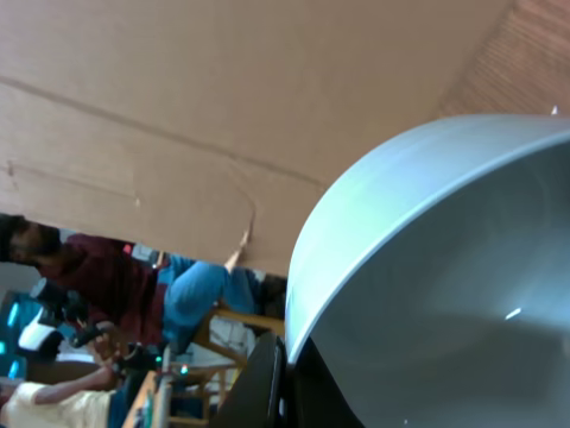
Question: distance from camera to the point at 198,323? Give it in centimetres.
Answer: 179.2 centimetres

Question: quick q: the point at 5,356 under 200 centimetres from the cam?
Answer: No

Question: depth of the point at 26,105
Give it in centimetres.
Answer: 32.2 centimetres

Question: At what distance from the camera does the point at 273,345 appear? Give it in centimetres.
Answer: 8.5 centimetres

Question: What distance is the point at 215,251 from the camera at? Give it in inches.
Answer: 17.7 inches

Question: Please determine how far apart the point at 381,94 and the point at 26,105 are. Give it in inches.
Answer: 12.1 inches

